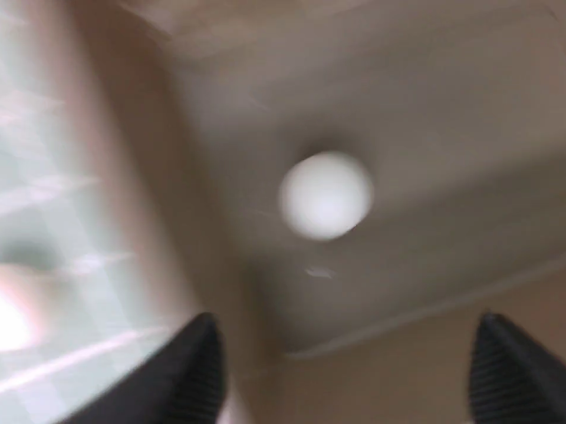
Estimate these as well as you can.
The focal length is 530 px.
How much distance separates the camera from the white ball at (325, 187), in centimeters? About 25.7 cm.
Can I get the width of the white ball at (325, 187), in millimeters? About 49 mm.
